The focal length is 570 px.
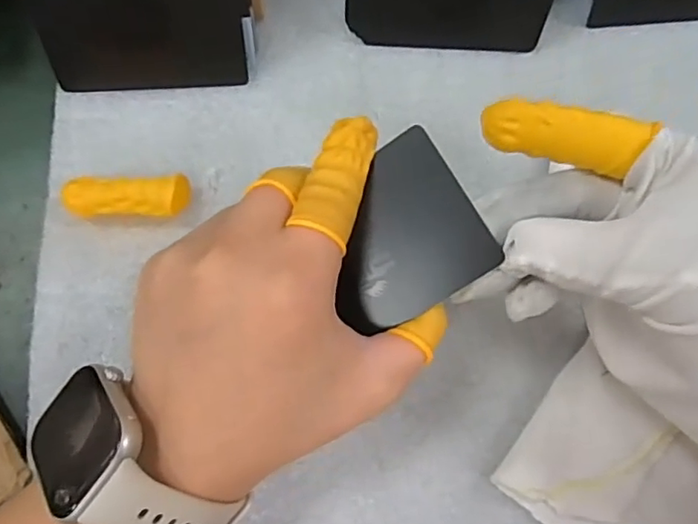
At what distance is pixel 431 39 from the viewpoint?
269mm

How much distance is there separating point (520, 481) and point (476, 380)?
0.152 ft

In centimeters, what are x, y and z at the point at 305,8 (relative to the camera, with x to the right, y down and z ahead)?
(-2.1, -12.2, 29.1)

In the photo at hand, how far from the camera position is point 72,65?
0.853 feet

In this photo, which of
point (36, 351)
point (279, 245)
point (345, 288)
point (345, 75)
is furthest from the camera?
point (345, 75)

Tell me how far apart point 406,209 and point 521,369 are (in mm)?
108

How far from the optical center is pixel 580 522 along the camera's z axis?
0.789 feet

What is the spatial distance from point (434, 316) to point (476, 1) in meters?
0.15

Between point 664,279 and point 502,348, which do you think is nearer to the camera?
point 664,279

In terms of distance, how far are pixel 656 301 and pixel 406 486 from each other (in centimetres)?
12.8

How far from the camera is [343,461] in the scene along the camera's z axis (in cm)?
24.0

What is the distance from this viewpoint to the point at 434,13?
0.26 m

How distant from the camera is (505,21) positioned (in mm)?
272

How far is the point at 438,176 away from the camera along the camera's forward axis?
19.3 cm

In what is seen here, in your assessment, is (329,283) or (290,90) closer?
(329,283)

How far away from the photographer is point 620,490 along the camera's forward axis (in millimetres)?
244

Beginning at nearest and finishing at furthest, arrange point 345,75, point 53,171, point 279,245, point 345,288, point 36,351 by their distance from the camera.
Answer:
point 279,245, point 345,288, point 36,351, point 53,171, point 345,75

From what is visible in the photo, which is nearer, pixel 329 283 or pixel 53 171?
pixel 329 283

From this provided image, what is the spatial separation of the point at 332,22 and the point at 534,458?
0.22 metres

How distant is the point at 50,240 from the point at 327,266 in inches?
5.83

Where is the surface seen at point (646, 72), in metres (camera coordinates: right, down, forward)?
(0.148, -0.093, 0.298)

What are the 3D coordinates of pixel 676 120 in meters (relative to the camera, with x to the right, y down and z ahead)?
(0.160, -0.068, 0.291)

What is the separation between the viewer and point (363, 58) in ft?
0.94
